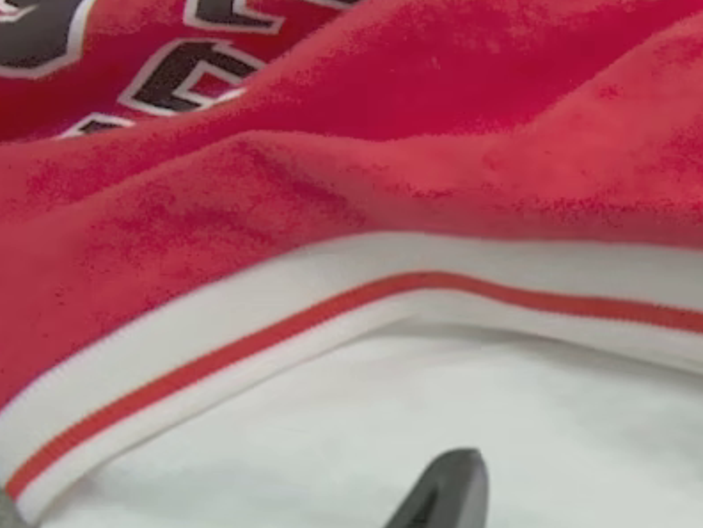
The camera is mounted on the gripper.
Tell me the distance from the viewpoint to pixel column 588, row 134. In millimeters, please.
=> 122mm.
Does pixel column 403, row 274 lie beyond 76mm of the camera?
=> Yes.
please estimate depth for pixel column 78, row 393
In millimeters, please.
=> 155mm.
